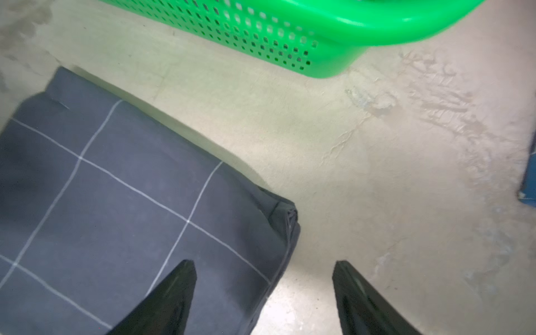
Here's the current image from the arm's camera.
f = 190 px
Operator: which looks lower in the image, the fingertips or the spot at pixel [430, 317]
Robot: The spot at pixel [430, 317] is lower in the image.
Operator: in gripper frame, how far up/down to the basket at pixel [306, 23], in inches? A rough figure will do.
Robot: Shift 4in up.
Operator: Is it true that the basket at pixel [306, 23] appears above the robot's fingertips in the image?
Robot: Yes.
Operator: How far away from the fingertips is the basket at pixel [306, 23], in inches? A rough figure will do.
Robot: It measures 4in.
